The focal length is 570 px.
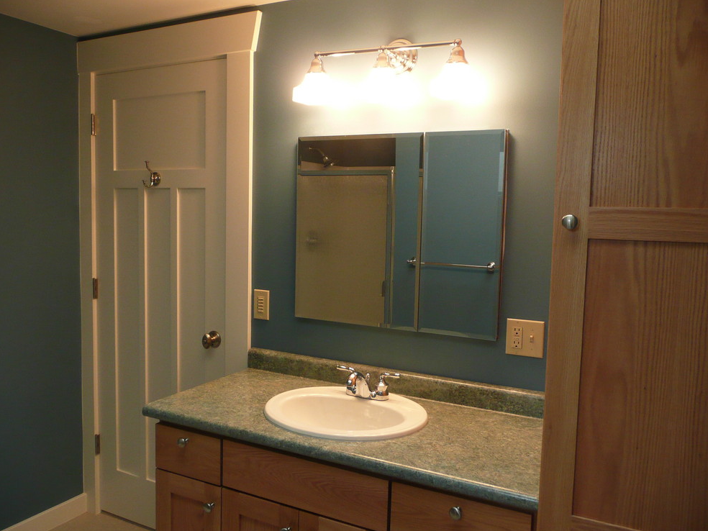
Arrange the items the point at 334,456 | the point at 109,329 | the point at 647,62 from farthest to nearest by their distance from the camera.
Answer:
1. the point at 109,329
2. the point at 334,456
3. the point at 647,62

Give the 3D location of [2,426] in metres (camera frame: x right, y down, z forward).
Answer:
(-1.47, 0.67, 2.36)

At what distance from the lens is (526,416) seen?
68.3 inches

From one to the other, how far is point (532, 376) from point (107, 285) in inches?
75.4

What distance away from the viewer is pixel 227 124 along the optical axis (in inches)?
86.7

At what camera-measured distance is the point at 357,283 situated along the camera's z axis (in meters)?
2.01

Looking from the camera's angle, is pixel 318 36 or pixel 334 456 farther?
pixel 318 36

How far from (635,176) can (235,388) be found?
143cm

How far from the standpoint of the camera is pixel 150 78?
241 cm

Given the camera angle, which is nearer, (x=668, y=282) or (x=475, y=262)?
(x=668, y=282)

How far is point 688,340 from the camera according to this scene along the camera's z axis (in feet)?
3.28

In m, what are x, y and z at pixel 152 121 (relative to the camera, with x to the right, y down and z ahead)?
(-0.87, -0.62, 2.43)

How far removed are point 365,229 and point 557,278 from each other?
962mm

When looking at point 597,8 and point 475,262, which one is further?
point 475,262

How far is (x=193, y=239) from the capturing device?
236 cm

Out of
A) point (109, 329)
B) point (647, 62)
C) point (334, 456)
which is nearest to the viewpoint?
point (647, 62)

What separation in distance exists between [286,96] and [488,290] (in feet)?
3.40

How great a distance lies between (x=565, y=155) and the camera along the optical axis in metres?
1.08

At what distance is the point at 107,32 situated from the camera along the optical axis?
2.51m

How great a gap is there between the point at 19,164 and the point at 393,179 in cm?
160

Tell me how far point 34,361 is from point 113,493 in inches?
28.7

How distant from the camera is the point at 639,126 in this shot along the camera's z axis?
1.02 meters

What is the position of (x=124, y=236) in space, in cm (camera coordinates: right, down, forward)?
(-104, -13, 256)
